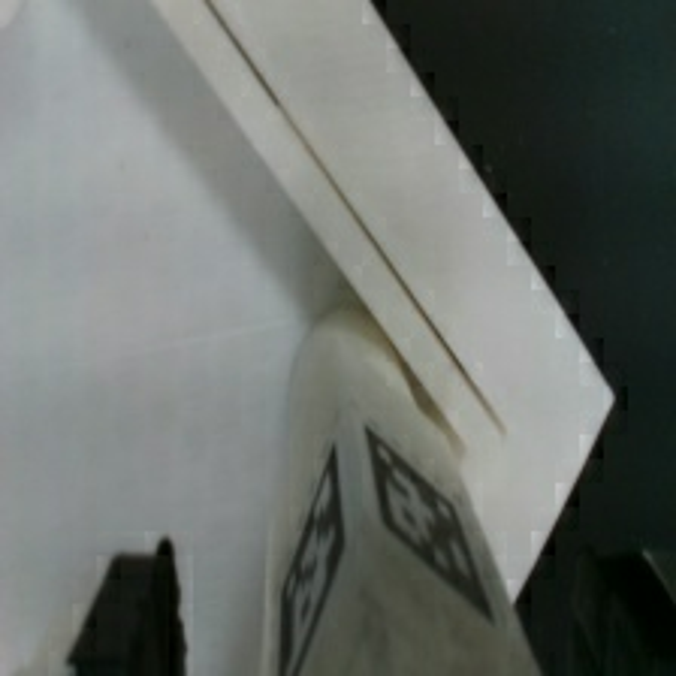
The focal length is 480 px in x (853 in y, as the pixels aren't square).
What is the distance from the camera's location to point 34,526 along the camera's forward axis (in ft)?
0.438

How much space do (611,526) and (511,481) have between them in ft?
0.203

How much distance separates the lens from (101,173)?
121 mm

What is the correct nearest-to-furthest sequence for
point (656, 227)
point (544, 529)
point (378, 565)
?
1. point (378, 565)
2. point (544, 529)
3. point (656, 227)

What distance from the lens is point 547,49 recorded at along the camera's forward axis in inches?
5.12

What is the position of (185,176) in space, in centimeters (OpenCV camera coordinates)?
(-4.1, -2.3, 12.3)

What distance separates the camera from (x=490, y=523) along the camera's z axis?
0.118 metres

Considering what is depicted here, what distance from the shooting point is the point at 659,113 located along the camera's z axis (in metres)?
0.136

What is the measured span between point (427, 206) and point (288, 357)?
0.159ft

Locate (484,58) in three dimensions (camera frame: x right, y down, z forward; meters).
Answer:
(0.038, -0.041, 0.129)

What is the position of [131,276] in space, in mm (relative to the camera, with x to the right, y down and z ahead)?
(-56, -8, 126)

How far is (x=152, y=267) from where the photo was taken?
12.6 cm

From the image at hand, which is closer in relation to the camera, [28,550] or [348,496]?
[348,496]

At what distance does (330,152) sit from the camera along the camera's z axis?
0.101 m

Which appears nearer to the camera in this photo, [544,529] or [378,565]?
[378,565]

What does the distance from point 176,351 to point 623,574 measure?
0.106 metres

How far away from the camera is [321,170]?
0.101 metres

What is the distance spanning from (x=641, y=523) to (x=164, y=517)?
0.494 ft

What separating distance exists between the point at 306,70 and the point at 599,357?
10.4 cm

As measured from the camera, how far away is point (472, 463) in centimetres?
11.5

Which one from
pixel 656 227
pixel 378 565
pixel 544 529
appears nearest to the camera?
pixel 378 565

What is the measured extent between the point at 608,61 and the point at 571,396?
0.056 m

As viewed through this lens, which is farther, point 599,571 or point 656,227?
point 656,227
